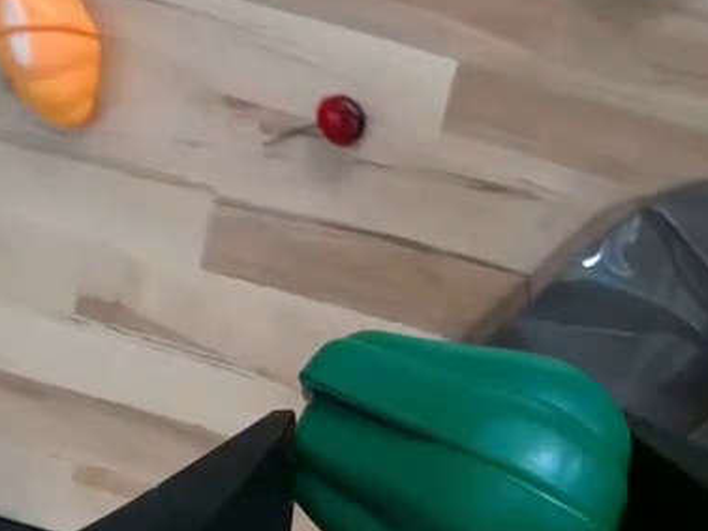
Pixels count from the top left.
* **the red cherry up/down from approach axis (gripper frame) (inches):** up: 2.1
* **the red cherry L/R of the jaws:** left
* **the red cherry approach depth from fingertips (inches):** 8.0
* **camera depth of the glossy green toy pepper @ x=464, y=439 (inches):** 3.3
